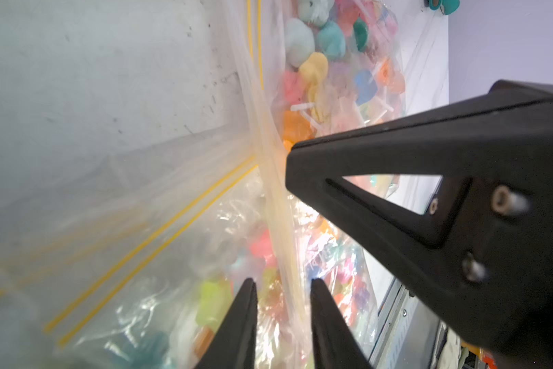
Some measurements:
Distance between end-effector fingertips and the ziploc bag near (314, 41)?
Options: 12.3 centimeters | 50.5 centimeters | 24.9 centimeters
12.3 centimeters
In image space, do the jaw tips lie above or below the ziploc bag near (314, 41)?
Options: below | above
below
